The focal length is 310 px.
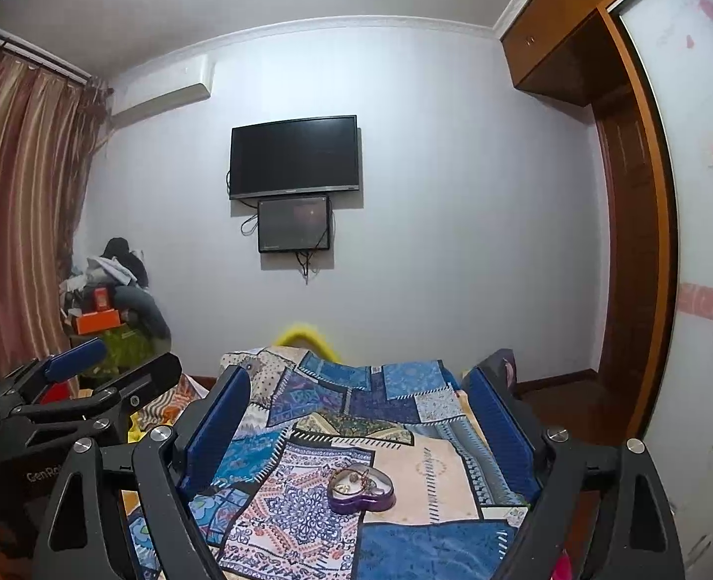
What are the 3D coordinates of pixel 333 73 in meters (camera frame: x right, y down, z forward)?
(-0.140, -1.323, 1.540)

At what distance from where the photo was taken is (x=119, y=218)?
164.6cm

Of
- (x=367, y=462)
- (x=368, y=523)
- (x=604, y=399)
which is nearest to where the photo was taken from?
(x=368, y=523)

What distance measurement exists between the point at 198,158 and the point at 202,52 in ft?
2.94

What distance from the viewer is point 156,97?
4.668 feet

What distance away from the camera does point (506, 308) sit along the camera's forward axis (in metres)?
1.72

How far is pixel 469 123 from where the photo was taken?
5.165ft

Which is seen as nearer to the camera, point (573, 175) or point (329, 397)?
point (329, 397)

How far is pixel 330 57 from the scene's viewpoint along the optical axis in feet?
5.00

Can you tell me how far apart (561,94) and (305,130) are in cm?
175.8

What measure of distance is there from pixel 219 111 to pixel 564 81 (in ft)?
7.30

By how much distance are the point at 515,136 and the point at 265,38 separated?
5.859 ft

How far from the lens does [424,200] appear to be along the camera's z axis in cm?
163.8

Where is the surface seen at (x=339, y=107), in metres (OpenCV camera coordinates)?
(-0.100, -1.067, 1.571)

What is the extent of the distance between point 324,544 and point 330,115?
1.86 m

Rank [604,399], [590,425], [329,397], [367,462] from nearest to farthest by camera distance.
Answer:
[367,462]
[329,397]
[590,425]
[604,399]

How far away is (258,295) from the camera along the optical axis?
1.71 meters

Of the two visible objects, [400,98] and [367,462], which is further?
[400,98]

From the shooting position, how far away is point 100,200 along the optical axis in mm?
1623

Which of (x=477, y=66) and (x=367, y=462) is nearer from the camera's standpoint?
(x=367, y=462)

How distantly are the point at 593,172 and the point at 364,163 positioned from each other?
65.18 inches

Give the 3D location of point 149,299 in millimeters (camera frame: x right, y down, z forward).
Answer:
(-1282, 62, 1588)

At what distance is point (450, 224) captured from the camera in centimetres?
165.4
